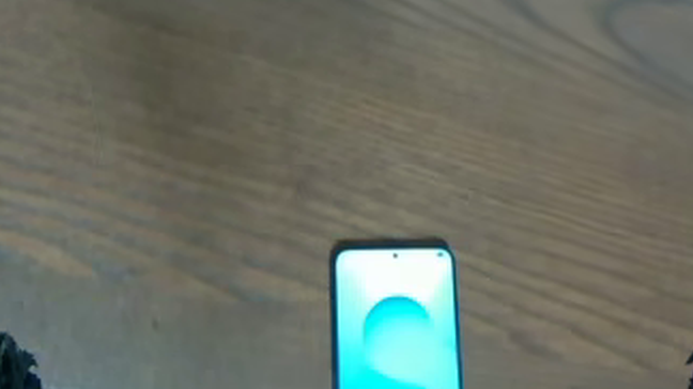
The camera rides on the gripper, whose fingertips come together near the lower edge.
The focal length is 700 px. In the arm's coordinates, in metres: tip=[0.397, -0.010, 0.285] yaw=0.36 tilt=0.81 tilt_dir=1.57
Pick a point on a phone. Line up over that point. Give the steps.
Phone: at (396, 321)
Where the gripper would land: (169, 356)
Offset right in the picture ≈ 0.122 m
Offset up in the picture ≈ 0.019 m
Picture right, in the arm's axes = (cos(yaw), sin(yaw)) = (cos(0.36), sin(0.36)) = (0.936, 0.352)
Picture up, in the arm's axes = (-sin(yaw), cos(yaw)) = (-0.352, 0.936)
Move = offset right × picture right + offset up × picture up = 0.122 × (0.936, 0.352) + 0.019 × (-0.352, 0.936) = (0.108, 0.061) m
Goal = tip + move = (0.397, -0.010) + (0.108, 0.061) = (0.505, 0.051) m
Distance to move = √(0.108² + 0.061²) = 0.124 m
Lined up already (within 0.02 m)? 0.124 ≥ 0.02, so no
